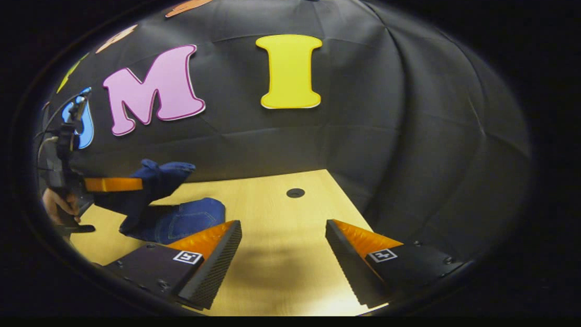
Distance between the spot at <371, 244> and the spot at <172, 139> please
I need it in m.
About 0.527 m
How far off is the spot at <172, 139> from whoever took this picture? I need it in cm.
About 37.2 cm
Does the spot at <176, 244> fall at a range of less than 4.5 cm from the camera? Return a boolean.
False
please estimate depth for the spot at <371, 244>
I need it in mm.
About 84 mm
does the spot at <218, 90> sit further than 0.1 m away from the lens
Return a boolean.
True
